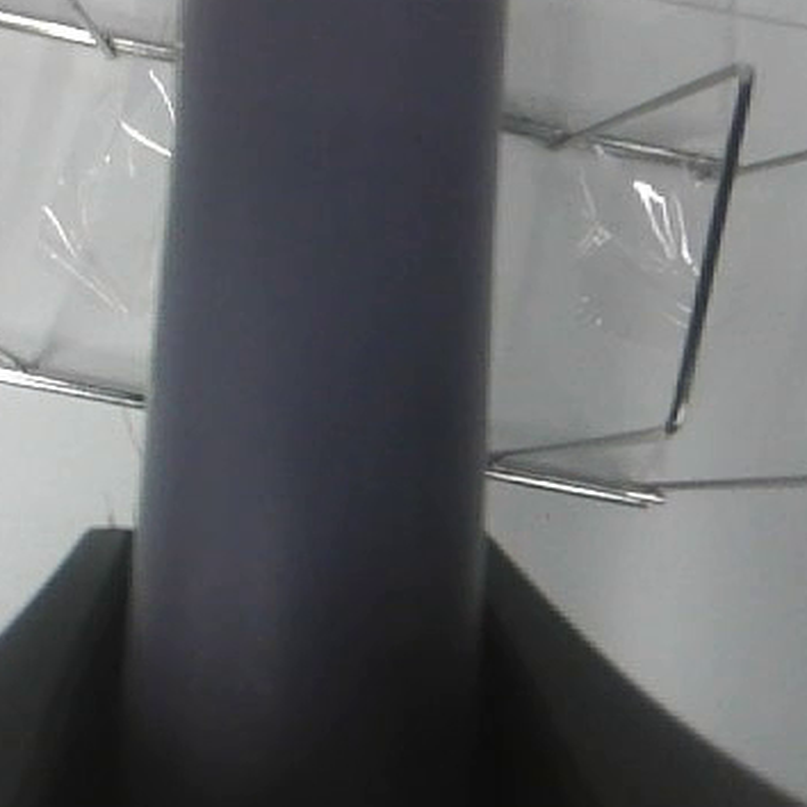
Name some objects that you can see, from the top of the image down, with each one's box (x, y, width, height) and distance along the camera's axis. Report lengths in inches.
clear plastic bag: [39, 62, 137, 259]; 10.5 in
clear plastic bag: [574, 148, 142, 196]; 10.6 in

